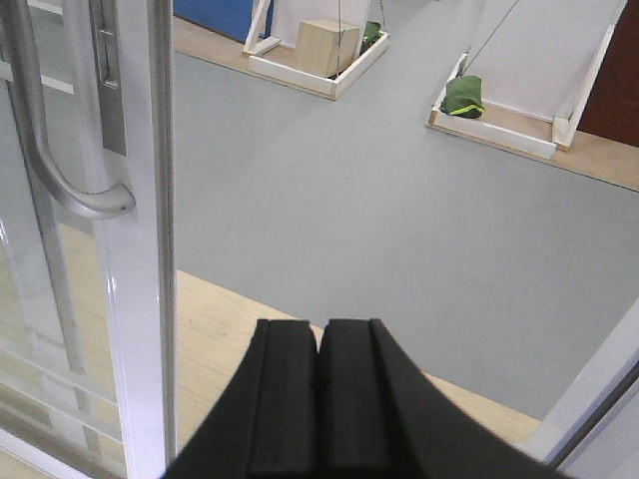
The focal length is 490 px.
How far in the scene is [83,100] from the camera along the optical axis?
41.3 centimetres

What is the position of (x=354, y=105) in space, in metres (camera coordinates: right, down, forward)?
(0.211, -0.627, 2.683)

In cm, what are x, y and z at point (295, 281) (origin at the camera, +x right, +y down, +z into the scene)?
(-6.5, 18.9, 152.3)

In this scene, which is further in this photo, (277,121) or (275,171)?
(277,121)

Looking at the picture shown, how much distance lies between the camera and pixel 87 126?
0.433 metres

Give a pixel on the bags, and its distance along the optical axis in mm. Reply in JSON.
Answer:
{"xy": [461, 97], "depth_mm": 2561}

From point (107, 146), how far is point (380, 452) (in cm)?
41.5

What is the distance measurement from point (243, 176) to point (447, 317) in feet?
3.093

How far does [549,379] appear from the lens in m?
1.386

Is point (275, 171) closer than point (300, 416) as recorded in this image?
No

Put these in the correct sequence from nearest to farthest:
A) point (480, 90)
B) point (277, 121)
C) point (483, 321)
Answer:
point (483, 321) < point (277, 121) < point (480, 90)

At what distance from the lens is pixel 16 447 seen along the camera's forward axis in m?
0.943

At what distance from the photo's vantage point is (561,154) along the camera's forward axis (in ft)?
8.486

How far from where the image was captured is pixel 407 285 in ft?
5.247

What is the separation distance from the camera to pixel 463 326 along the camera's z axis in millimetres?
1495

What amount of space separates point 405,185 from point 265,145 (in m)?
0.635

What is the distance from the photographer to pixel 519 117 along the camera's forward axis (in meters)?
2.896

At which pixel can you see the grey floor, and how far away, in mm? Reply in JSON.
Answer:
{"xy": [399, 200], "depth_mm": 2000}

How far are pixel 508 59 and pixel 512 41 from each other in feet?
0.323
